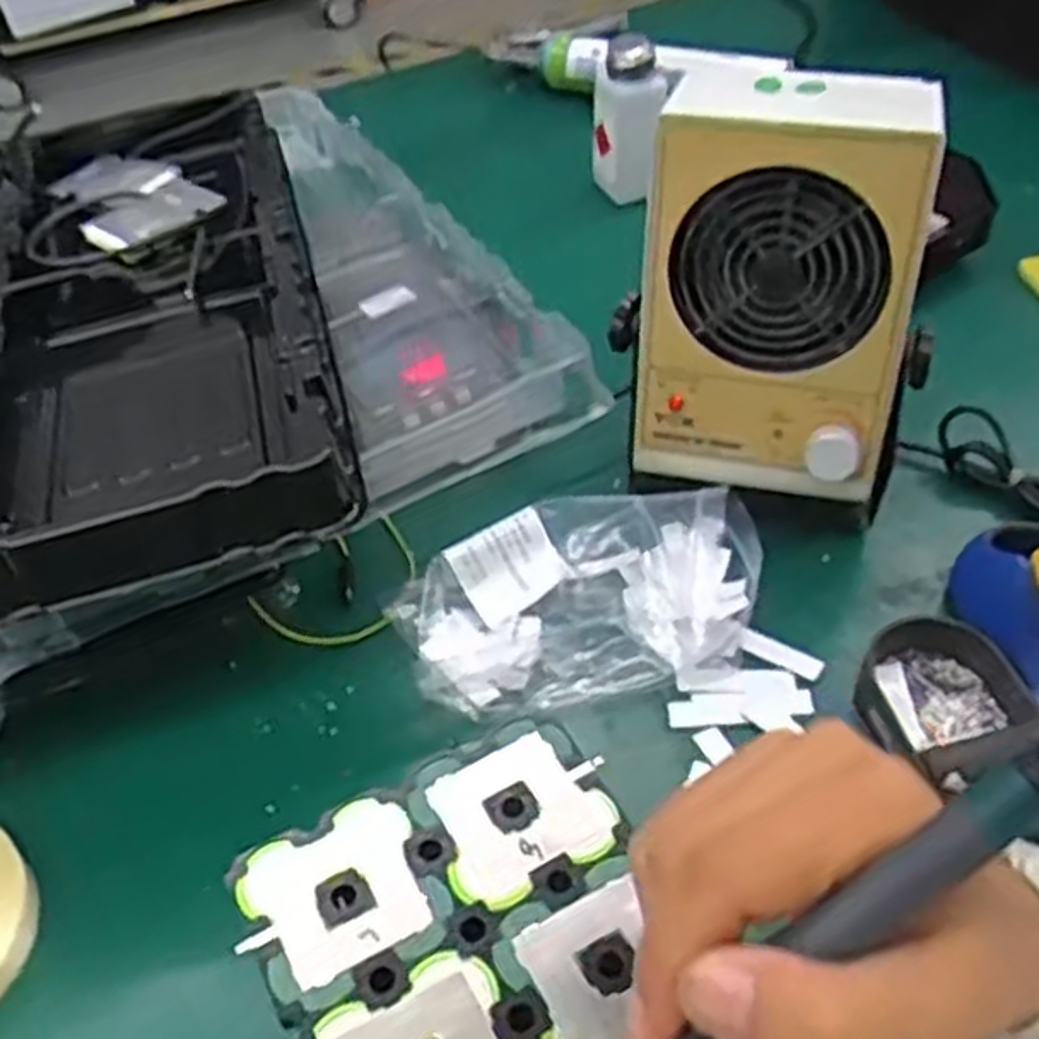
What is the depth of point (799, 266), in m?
0.571
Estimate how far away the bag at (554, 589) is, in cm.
63.6
